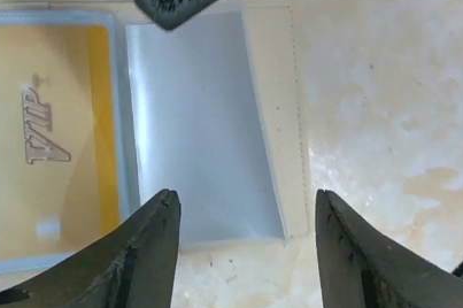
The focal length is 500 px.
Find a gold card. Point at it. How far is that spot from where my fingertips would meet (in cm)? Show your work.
Where the fingertips would meet: at (246, 203), depth ≈ 14.9 cm
Gold card: at (32, 70), depth ≈ 18.1 cm
Forward = object depth - fingertip depth = 18.1 - 14.9 = 3.2 cm
Right of the fingertips ≈ -7.8 cm
Down from the fingertips ≈ -4.4 cm
Straight-line distance = √(forward² + right² + down²) = √(3.2² + (-7.8)² + (-4.4)²) = 9.5 cm
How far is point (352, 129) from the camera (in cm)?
22.8
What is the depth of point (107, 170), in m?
0.190
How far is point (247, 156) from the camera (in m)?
0.212
